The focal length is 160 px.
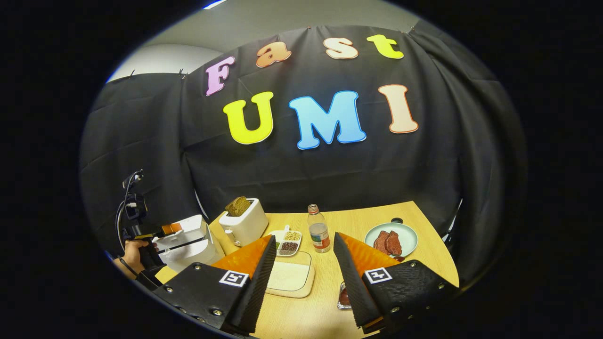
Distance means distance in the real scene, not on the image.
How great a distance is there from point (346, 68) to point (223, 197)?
1.169m

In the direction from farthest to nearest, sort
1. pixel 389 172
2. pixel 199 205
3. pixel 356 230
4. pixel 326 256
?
pixel 199 205 > pixel 389 172 > pixel 356 230 > pixel 326 256

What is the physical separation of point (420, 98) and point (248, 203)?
106.5 cm

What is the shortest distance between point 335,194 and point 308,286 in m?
0.567

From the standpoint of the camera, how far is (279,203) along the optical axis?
87.7 cm

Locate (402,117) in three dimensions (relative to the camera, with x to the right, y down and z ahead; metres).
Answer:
(0.499, -0.311, 0.603)

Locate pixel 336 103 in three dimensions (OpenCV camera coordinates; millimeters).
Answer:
(163, -382, 660)

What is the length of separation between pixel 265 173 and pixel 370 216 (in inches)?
23.48

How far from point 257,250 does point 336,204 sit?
2.462 ft

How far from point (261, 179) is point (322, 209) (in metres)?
0.397

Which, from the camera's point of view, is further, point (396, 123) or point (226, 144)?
point (226, 144)

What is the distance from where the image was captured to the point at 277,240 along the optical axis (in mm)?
557

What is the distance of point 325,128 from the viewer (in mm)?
708

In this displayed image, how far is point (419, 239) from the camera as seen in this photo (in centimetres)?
36.9

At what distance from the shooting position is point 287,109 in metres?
0.711

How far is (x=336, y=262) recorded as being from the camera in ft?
1.316

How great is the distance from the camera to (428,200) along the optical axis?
64.3cm

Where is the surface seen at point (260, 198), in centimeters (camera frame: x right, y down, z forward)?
(-26.2, 18.1, 89.0)

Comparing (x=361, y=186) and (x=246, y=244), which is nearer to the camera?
(x=246, y=244)

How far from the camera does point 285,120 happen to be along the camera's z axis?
2.389 ft

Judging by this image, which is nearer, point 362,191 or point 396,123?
point 396,123

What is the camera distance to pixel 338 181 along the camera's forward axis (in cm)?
77.4

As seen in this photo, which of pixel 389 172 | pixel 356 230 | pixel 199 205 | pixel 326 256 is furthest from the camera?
pixel 199 205
